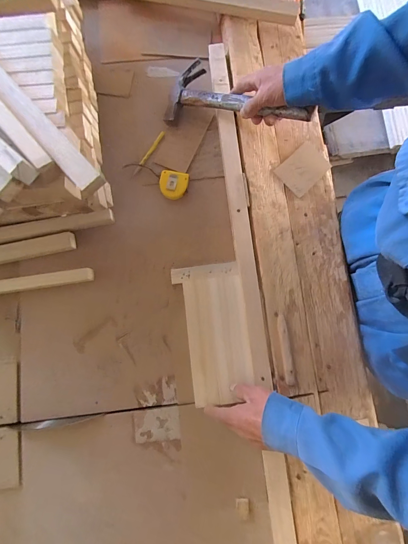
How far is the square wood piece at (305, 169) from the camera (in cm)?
53.6
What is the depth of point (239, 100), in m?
0.482
